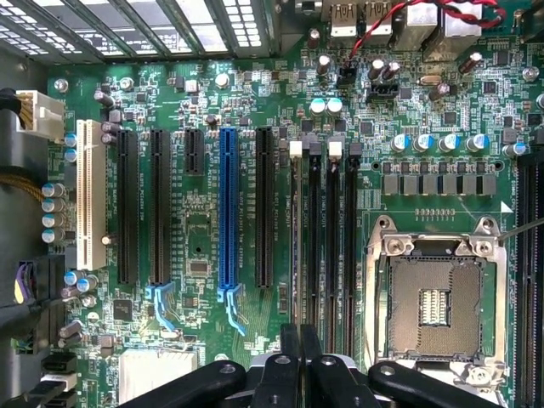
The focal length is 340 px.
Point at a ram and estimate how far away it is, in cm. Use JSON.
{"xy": [295, 246], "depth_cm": 19.1}
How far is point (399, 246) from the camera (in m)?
0.185
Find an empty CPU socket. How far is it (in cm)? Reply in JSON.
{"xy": [434, 302], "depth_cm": 18.7}
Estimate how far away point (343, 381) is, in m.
0.088
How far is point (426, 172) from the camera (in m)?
0.187
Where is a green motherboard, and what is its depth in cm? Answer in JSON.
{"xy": [204, 229], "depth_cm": 19.9}
